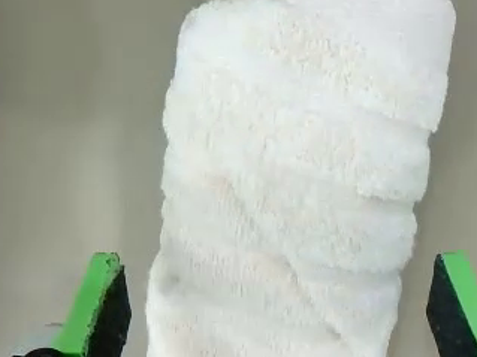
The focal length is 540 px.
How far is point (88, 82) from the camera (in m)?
0.201
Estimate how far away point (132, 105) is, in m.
0.200
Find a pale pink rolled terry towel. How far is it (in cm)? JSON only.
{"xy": [305, 193], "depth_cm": 13.1}
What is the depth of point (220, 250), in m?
0.136
